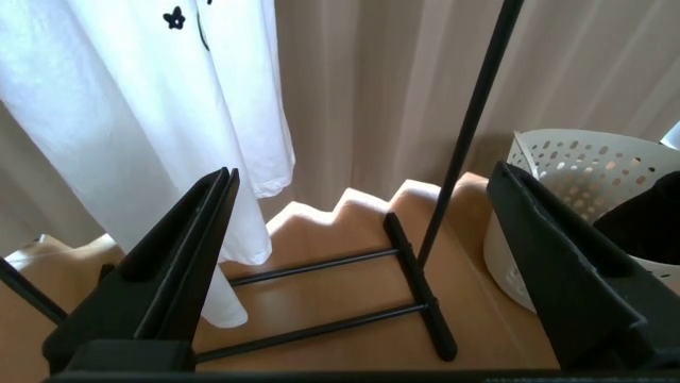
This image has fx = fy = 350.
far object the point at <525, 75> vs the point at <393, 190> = The point at <393, 190>
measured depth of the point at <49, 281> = 0.86 m
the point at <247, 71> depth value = 0.48 m
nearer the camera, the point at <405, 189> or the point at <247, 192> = The point at <247, 192>
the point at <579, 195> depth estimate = 0.96 m
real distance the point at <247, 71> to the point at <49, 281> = 0.81 m
